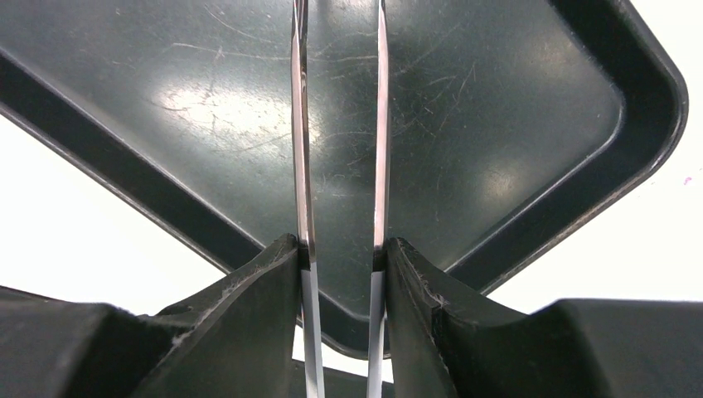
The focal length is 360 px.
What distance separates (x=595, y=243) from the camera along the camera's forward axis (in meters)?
0.226

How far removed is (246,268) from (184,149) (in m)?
0.141

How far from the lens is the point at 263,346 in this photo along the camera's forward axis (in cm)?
7.8

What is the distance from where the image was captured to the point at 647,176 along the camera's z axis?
18.3 centimetres

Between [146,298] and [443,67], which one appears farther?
[146,298]

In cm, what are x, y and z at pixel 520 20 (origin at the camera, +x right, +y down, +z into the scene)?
(8.6, -8.9, 17.8)

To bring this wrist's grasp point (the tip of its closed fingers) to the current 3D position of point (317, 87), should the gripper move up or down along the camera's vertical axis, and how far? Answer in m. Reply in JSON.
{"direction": "up", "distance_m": 0.079}

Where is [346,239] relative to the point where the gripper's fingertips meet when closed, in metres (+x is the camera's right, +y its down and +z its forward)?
(0.001, 0.008, 0.086)

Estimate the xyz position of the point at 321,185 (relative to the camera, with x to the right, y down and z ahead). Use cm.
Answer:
(-1.7, -0.8, 22.0)

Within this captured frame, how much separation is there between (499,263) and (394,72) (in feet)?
0.424

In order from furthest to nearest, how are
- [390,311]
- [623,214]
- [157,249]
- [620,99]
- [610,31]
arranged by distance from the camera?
[157,249] → [623,214] → [620,99] → [610,31] → [390,311]

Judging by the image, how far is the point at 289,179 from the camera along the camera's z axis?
8.67 inches

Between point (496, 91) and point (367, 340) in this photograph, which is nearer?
point (496, 91)

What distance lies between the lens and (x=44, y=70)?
0.652 feet

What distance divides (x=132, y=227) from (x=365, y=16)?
0.655ft

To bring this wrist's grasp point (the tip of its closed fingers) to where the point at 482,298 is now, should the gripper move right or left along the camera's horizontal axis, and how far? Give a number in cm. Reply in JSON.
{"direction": "right", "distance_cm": 3.3}

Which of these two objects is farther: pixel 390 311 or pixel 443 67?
pixel 443 67

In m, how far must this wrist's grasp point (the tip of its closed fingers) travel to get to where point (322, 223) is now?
0.083

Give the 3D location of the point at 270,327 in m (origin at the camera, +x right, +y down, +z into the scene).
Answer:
(-0.019, 0.032, 0.089)

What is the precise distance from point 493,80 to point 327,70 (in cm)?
8.9

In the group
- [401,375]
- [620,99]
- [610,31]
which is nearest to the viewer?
[401,375]

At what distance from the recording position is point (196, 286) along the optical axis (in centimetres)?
26.0

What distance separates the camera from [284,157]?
0.702ft

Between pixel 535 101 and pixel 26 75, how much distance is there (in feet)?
0.926

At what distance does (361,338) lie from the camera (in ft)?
0.827

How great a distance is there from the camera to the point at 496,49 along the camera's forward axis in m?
0.184

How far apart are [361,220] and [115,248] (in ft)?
0.568
